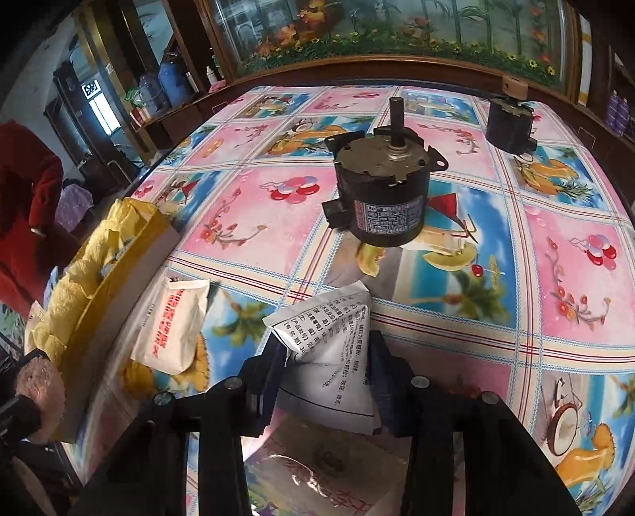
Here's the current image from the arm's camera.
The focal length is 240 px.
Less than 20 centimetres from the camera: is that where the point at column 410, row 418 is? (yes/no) yes
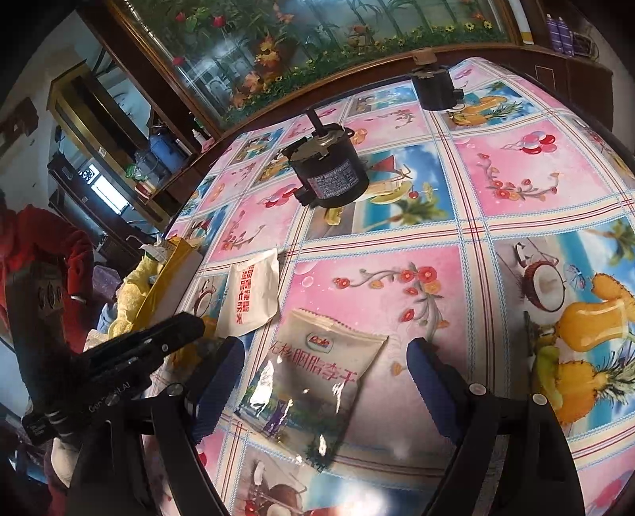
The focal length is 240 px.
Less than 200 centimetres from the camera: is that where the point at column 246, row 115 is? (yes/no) yes
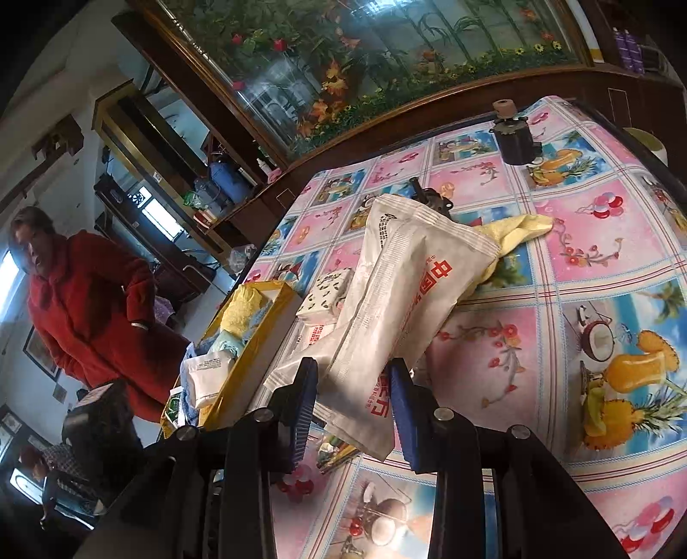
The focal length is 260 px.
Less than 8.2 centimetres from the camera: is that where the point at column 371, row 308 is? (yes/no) no
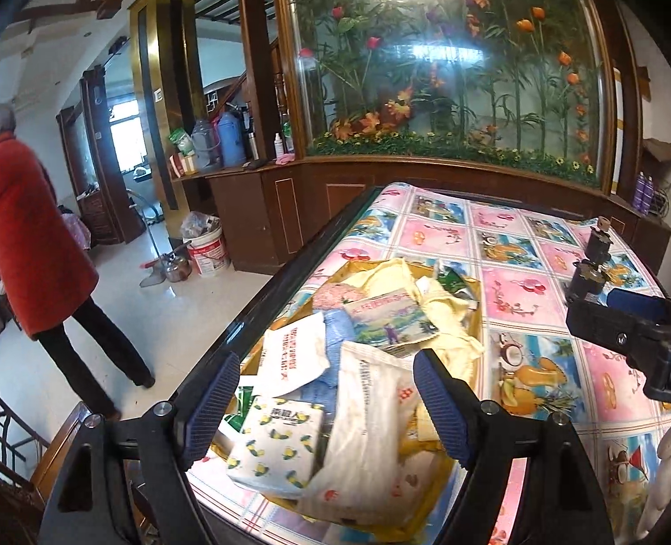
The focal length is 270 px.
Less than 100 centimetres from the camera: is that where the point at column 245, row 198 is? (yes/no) no
